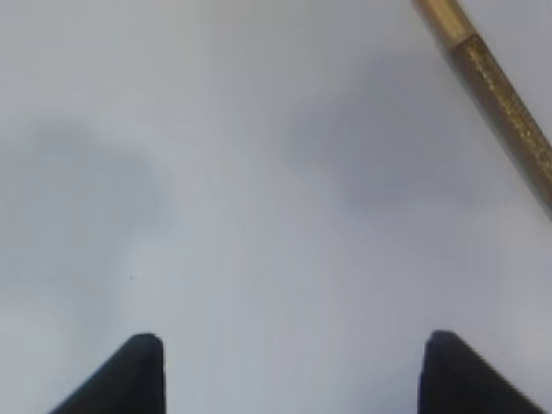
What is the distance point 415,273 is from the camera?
27.8cm

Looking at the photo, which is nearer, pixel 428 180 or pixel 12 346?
pixel 12 346

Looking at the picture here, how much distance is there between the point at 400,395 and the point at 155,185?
5.16 inches

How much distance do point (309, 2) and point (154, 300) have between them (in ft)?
0.443

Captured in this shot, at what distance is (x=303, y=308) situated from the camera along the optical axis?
0.269 metres

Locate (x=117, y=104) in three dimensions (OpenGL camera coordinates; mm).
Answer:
(-61, 40, -259)

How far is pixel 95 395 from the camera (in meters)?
0.094

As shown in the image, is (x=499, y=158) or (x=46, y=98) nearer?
(x=46, y=98)

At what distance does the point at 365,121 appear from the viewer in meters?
0.276

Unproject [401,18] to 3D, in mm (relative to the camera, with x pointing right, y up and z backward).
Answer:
(53, 79, -281)

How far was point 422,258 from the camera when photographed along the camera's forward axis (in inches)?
10.99

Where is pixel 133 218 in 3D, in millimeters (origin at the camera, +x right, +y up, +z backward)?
(-55, -4, -258)

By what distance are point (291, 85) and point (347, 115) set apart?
0.026 meters

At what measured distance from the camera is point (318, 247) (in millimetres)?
271

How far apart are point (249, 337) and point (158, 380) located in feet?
0.509

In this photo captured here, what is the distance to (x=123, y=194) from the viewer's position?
0.845 feet

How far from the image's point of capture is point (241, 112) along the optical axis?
0.267m

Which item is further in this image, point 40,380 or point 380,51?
point 380,51

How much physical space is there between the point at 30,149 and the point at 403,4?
0.161m

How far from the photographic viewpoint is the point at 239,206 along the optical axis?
26.6cm

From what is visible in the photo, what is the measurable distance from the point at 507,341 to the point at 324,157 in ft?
0.364
